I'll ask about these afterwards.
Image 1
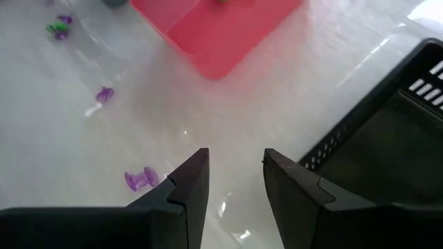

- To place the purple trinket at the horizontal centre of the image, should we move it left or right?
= right
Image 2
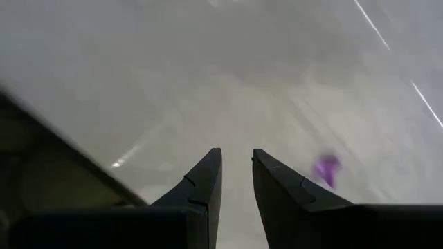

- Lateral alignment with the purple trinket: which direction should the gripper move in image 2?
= right
